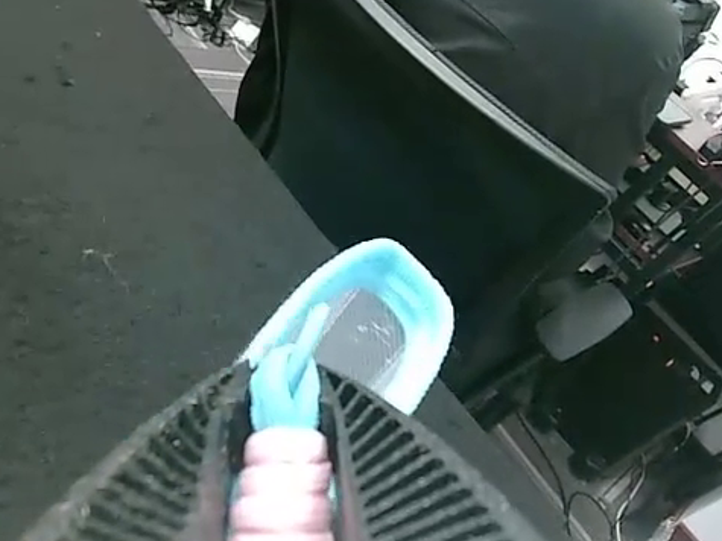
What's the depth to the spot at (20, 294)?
363 millimetres
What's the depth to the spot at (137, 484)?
94 millimetres
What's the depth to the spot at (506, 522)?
91 millimetres
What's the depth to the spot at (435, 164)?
649 millimetres
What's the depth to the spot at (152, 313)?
399 millimetres
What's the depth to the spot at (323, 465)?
112 millimetres
